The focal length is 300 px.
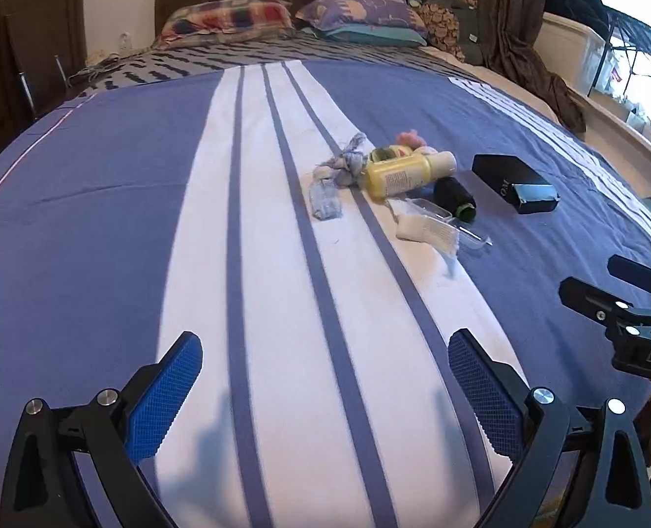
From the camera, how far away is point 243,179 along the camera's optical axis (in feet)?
0.873

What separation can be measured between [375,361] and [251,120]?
13.74 inches

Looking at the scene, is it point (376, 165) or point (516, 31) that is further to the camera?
point (516, 31)

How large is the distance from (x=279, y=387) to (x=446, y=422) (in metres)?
0.085

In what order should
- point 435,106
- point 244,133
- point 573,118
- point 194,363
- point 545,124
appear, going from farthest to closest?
point 573,118 > point 545,124 > point 435,106 > point 244,133 > point 194,363

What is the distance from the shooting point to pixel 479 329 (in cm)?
16.4

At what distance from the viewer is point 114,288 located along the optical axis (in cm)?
17.2

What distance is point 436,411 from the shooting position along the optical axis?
132 millimetres

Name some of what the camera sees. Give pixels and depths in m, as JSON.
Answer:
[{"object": "pale rag", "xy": [428, 229], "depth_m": 0.216}]

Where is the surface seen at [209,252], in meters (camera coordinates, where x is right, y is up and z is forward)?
(-0.081, 0.008, 0.201)

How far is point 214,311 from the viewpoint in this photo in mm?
169

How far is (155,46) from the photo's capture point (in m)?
0.970

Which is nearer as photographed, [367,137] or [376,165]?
[376,165]

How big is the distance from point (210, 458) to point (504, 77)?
4.909ft

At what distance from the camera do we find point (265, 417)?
0.427ft

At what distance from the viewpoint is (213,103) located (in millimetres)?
423

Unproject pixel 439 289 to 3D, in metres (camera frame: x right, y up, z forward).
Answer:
(0.073, -0.017, 0.186)

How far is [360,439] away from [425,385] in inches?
1.71
